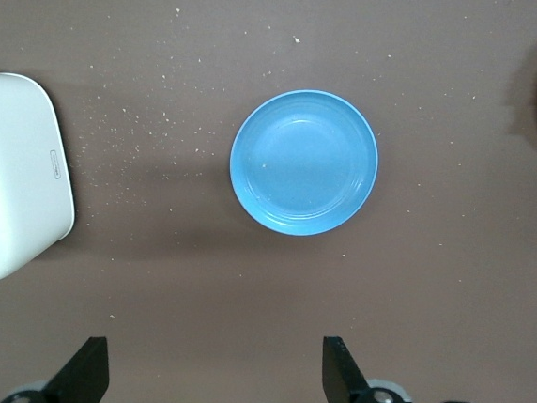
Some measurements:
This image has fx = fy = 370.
- Before grasping, in my camera's picture, do I need to go up or down to point straight at the blue plate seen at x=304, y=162?
- up
- With respect to the gripper, is the blue plate located on the left or on the right?
- right
- What is the projected distance from the fingertips to the blue plate along the approach direction?
- ~34.8 cm
- Quick one: lateral offset from the jaws to the toaster?
- left by 23.1 cm
- In image space from the wrist cam, does the gripper go up or down toward the toaster?
- up
- The toaster: how far in front of the fingers, along the direction the hand points?
- ~23.4 cm
